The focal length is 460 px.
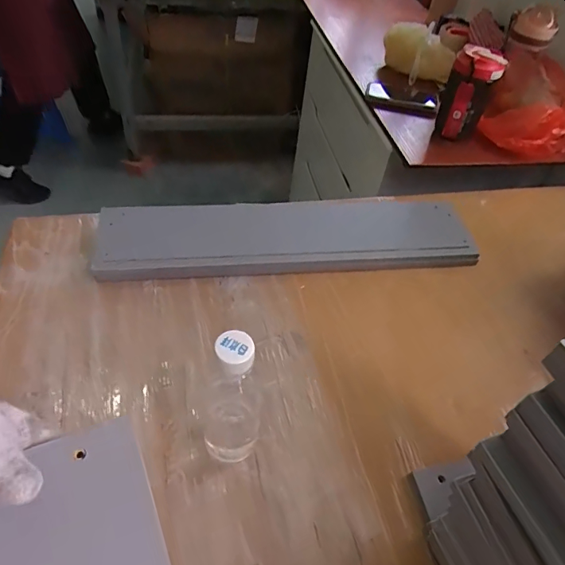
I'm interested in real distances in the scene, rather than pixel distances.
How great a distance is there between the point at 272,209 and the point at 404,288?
243mm

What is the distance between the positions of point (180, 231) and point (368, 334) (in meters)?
0.338

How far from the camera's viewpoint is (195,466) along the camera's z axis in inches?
18.41

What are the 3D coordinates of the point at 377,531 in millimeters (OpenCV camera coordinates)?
(93, 244, 447)

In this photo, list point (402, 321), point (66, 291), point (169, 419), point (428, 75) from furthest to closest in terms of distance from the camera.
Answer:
point (428, 75)
point (402, 321)
point (66, 291)
point (169, 419)

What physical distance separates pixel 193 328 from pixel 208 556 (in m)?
0.257

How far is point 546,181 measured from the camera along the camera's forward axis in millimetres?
966

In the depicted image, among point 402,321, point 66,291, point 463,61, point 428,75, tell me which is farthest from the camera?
point 428,75

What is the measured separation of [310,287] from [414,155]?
0.404 metres

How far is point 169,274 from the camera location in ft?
2.058

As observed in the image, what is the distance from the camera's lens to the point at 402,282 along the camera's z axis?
0.686 m

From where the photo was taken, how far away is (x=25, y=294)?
0.617 m

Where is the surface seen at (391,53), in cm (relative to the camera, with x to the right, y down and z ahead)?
(25.4, -53.2, 106.5)

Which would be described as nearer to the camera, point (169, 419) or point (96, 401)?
point (169, 419)

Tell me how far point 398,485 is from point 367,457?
1.64 inches

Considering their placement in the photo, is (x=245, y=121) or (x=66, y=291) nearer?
(x=66, y=291)

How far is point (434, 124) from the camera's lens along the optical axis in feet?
3.012

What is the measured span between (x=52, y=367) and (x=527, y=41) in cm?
95.2

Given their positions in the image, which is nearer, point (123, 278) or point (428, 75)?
point (123, 278)

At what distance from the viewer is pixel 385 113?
3.129 feet

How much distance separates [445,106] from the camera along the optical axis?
835 mm

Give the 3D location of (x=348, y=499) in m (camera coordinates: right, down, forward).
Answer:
(0.068, 0.222, 0.469)

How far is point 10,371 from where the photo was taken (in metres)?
0.538
